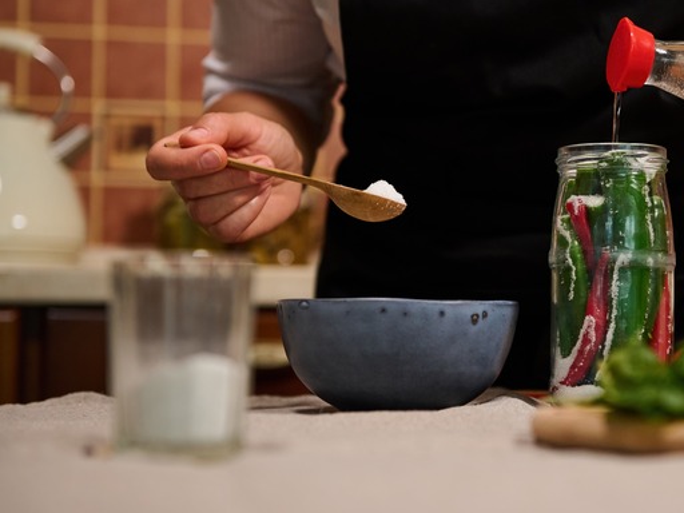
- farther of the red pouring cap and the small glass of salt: The red pouring cap.
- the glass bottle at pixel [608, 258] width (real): 7.7 cm.
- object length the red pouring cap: 4.4 cm.
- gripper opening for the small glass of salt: 6.4 cm.
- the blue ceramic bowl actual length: 13.6 cm.
